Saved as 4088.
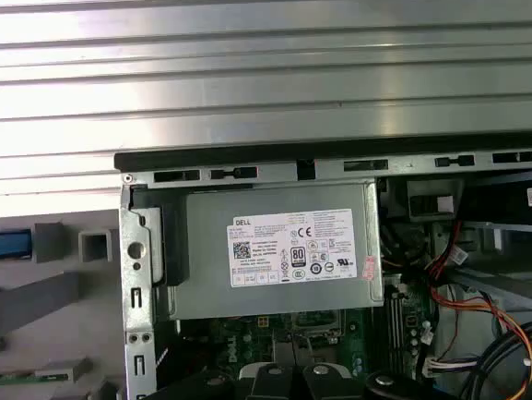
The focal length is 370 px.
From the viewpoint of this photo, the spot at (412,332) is 13.8 inches away.
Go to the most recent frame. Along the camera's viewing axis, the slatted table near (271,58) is 15.1 inches out.
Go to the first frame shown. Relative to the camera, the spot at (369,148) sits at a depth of 8.5 inches.
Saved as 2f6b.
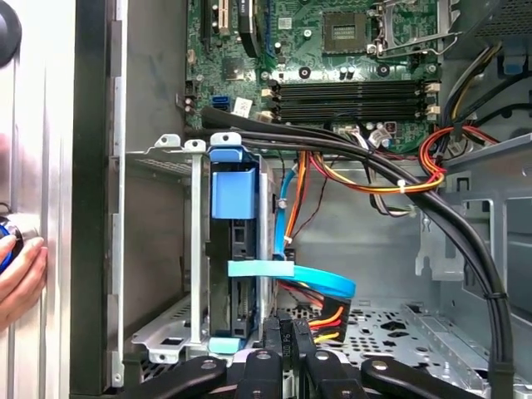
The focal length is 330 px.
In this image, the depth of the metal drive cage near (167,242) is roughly 11.7 inches.
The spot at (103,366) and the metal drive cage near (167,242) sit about 5.2 inches from each other.
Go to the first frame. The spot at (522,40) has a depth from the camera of 15.2 inches.
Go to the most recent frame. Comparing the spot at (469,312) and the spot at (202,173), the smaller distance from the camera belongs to the spot at (202,173).
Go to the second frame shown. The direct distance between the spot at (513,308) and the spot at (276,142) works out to 7.5 inches.
